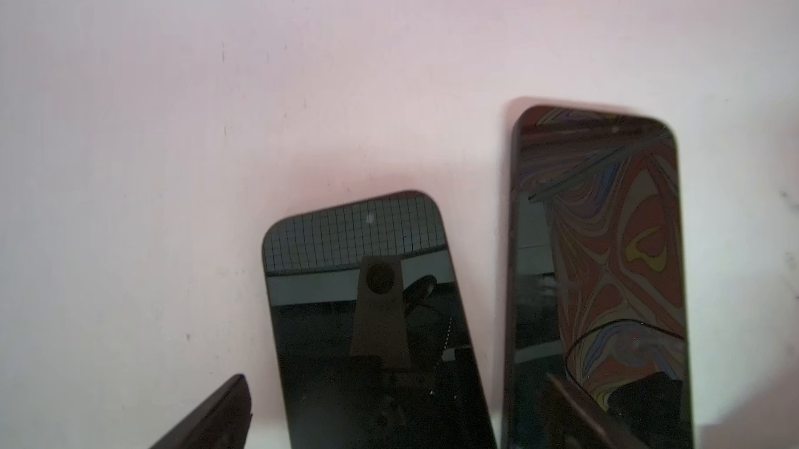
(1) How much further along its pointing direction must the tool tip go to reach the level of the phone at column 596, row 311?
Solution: Approximately 30 mm.
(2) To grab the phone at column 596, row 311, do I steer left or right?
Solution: That's right.
